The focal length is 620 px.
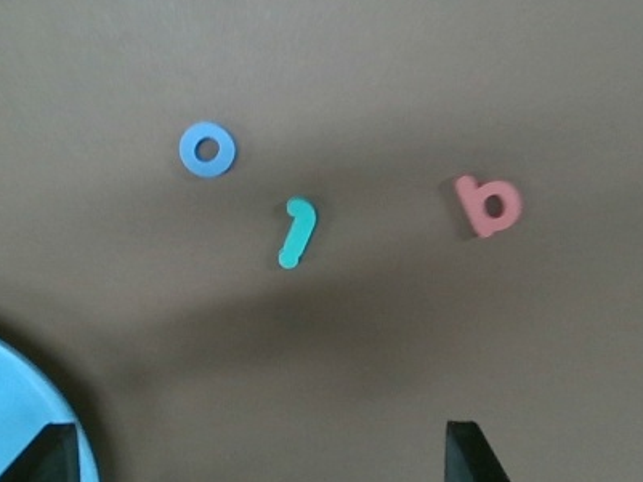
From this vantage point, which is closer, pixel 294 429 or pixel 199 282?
pixel 199 282

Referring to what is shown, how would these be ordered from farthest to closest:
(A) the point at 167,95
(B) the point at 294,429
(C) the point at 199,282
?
(B) the point at 294,429 → (C) the point at 199,282 → (A) the point at 167,95

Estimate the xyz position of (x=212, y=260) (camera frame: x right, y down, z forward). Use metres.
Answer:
(-0.052, 0.009, 0.297)

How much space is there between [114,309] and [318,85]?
0.144 m

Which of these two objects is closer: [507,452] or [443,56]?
[443,56]

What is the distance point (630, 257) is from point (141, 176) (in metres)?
0.243

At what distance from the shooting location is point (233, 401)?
1.033 ft

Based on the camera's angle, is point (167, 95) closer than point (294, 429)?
Yes

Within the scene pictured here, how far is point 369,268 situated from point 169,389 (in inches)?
4.57

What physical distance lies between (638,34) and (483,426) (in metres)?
0.208

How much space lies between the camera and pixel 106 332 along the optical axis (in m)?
0.301

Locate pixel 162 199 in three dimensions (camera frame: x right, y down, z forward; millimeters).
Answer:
(-74, -20, 288)

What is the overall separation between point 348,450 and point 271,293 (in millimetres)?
93

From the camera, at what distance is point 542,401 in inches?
12.96

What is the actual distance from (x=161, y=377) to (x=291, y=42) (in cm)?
17.3

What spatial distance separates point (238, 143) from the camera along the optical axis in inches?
11.23

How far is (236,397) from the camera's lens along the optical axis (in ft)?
1.032

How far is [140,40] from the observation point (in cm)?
27.0

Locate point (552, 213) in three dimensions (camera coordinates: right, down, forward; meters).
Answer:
(0.112, -0.014, 0.306)

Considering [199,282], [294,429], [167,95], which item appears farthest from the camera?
[294,429]

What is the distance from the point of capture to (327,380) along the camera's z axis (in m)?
0.317

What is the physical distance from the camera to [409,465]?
0.331 m

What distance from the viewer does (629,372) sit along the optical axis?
0.329 meters
